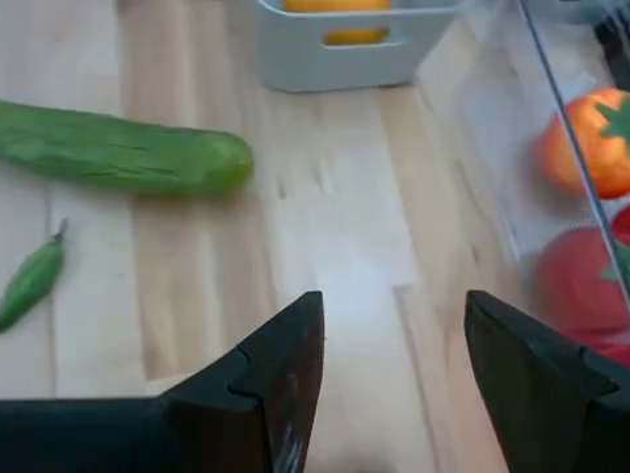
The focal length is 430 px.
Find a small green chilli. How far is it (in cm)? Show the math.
Pixel: (36, 276)
Edges: (17, 270), (48, 292)
Span in the image = sqrt((48 - 17)^2 + (292 - 270)^2) = 38 px
Physical span ≈ 2.0 cm
Distance from the camera = focal length * physical span / span in the image = 430 * 2.0 / 38 = 22.6 cm
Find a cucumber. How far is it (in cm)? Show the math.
Pixel: (108, 151)
Edges: (93, 184), (103, 114)
Span in the image = sqrt((103 - 93)^2 + (184 - 114)^2) = 71 px
Physical span ≈ 4.1 cm
Distance from the camera = focal length * physical span / span in the image = 430 * 4.1 / 71 = 24.8 cm
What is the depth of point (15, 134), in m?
0.228
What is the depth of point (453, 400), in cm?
26.9
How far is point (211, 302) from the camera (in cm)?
25.6
